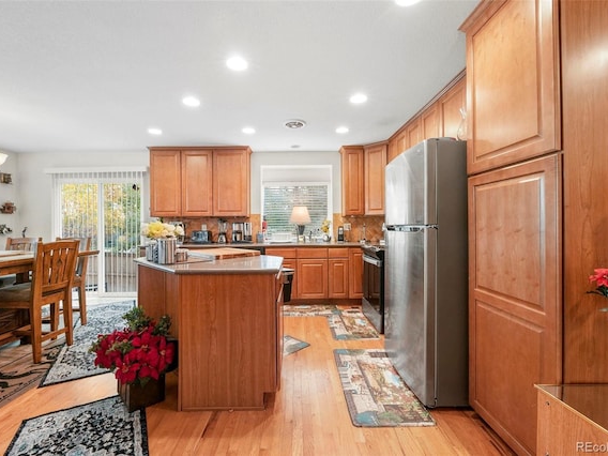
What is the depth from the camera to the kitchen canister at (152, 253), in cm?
218.6
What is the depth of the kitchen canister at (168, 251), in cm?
206.6
